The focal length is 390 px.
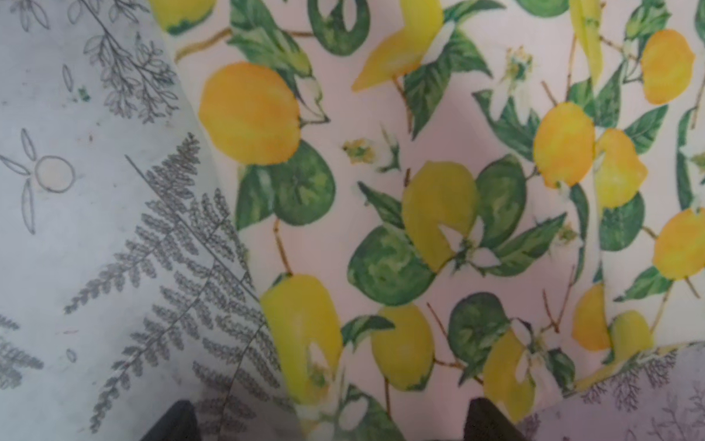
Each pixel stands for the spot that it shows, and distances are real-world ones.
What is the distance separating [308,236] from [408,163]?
3.1 centimetres

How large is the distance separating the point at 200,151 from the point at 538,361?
0.368 ft

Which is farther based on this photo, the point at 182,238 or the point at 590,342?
the point at 590,342

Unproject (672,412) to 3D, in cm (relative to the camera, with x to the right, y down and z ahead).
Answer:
(11.5, 6.4, 15.3)

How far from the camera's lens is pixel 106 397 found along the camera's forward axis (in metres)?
0.096

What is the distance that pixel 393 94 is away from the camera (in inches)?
3.82

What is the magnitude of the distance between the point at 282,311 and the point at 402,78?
6.0cm

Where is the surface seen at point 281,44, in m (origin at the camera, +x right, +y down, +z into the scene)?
(-0.016, -0.037, 0.085)

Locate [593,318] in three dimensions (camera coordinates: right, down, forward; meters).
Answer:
(0.074, 0.028, 0.128)

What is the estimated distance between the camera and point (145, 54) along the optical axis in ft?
0.306

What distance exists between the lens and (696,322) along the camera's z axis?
0.445 ft

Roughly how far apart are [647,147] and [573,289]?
0.152 feet

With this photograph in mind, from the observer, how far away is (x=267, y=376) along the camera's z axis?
108 millimetres

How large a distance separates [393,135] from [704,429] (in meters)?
0.163

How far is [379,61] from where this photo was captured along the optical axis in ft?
0.317

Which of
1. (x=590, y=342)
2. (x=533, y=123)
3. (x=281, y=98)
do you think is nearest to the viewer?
(x=281, y=98)

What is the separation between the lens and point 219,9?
0.079m

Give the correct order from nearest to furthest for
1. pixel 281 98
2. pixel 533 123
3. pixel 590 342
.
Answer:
pixel 281 98 → pixel 533 123 → pixel 590 342

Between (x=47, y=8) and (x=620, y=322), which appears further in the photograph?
(x=620, y=322)

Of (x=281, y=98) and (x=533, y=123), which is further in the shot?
(x=533, y=123)

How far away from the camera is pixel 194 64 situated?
0.262 feet

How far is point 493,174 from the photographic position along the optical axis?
0.107 m
